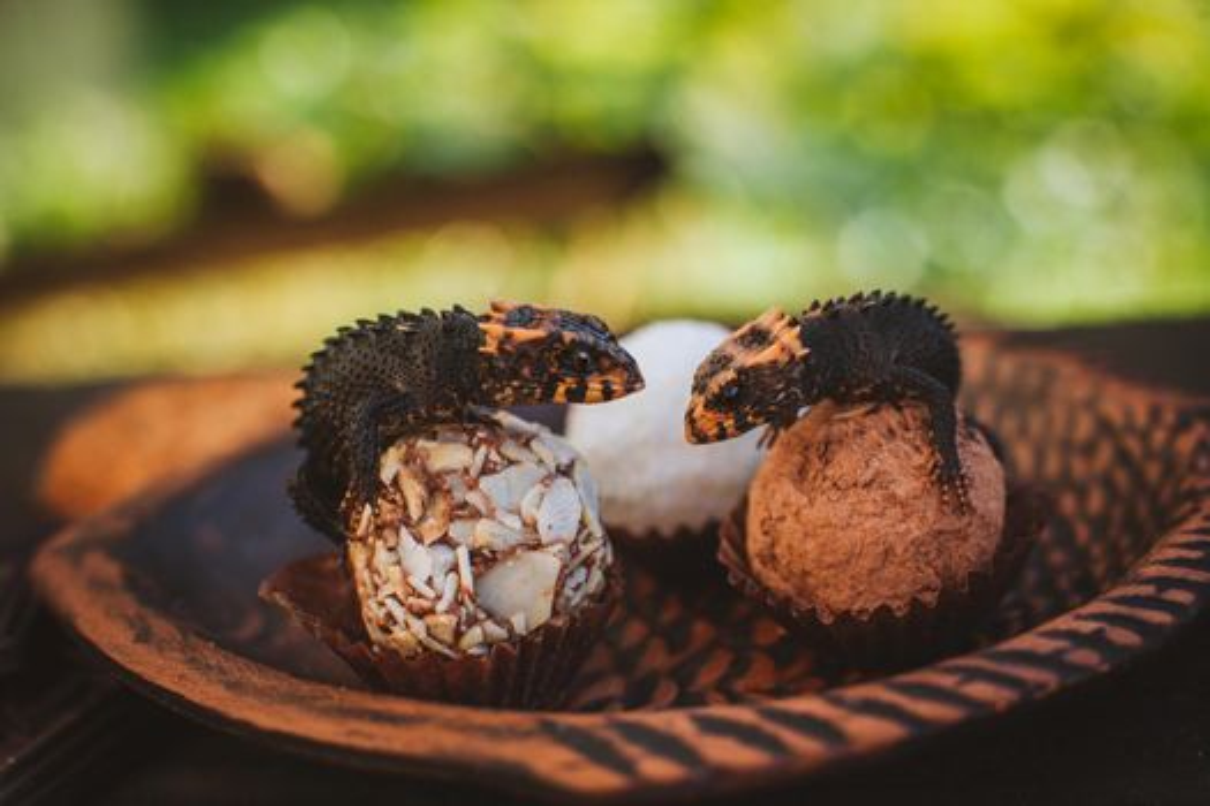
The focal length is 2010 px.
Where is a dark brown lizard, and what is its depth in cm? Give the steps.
Pixel: (436, 390)
Edge pixels: (303, 436), (602, 325)
Span in pixels = √((602 - 303)² + (436 - 325)²) = 319 px
True span ≈ 4.0 cm
Distance = focal length × true span / span in pixels = 2010 × 4.0 / 319 = 25.2 cm
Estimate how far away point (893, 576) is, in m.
0.25
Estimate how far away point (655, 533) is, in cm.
28.9
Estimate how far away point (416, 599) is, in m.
0.24
